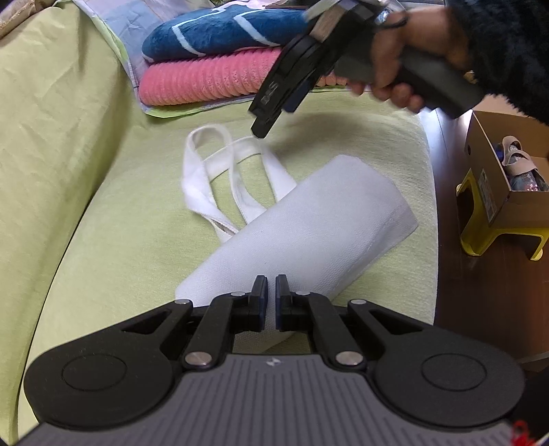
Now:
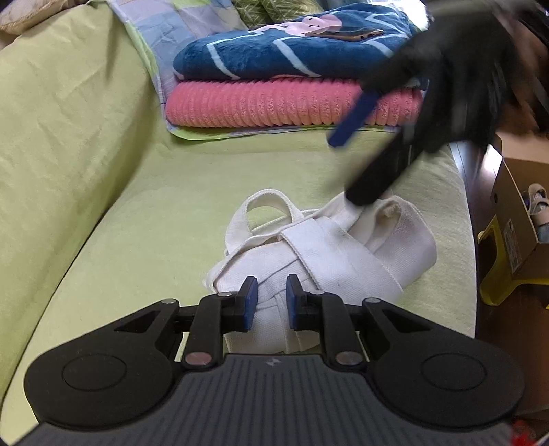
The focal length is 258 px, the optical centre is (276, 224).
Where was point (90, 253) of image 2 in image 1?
[82, 236]
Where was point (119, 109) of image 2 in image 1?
[95, 99]
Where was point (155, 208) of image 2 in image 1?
[136, 184]
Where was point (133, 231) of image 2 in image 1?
[118, 208]
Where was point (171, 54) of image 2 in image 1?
[139, 40]
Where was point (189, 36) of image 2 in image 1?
[155, 20]
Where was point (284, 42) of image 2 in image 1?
[243, 17]
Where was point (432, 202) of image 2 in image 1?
[389, 152]
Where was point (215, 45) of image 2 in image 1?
[180, 27]
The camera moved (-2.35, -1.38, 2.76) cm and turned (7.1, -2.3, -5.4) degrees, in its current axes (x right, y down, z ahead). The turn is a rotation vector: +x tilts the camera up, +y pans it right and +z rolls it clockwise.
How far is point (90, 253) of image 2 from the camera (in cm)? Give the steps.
Match in image 1: (82, 236)
Lens distortion: too large to triangulate
Depth ≈ 35.2 cm
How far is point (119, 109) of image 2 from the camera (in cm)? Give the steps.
Match in image 1: (95, 99)
Lens distortion: too large to triangulate
Depth ≈ 40.1 cm
